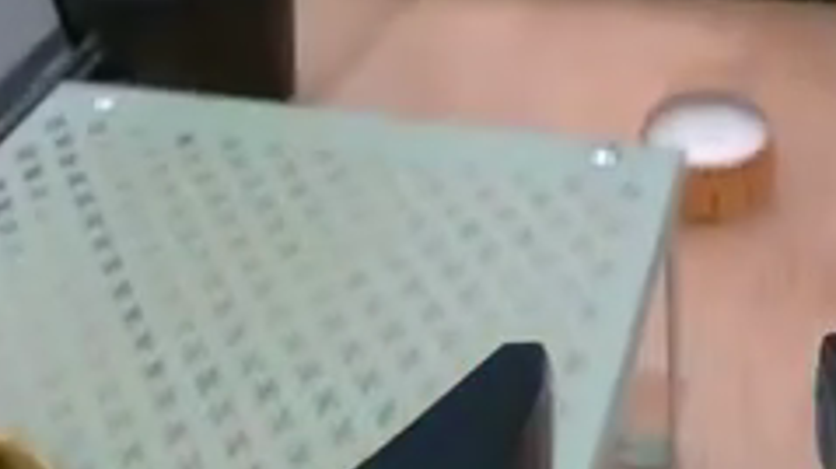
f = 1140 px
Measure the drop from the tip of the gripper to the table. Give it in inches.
Approx. 10.4 inches.
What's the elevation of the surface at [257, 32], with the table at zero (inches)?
Approx. 2.2 inches.
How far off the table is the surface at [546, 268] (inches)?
Approx. 5.4 inches.
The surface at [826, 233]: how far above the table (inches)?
Approx. 0.0 inches.
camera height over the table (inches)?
Approx. 13.8 inches.
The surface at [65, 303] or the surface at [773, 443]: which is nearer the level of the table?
The surface at [773, 443].
